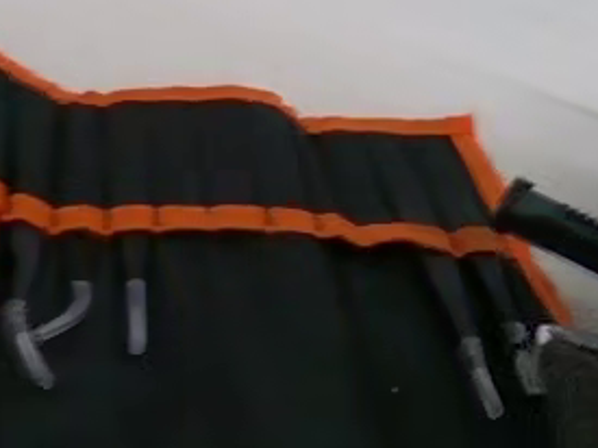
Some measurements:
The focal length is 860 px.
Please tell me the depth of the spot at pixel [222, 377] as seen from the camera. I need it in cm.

Roughly 20.8 centimeters from the viewpoint.

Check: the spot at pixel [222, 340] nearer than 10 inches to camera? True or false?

true

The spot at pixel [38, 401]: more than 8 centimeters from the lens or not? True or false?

true

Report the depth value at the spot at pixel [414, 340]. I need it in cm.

I'd estimate 23.9 centimeters.

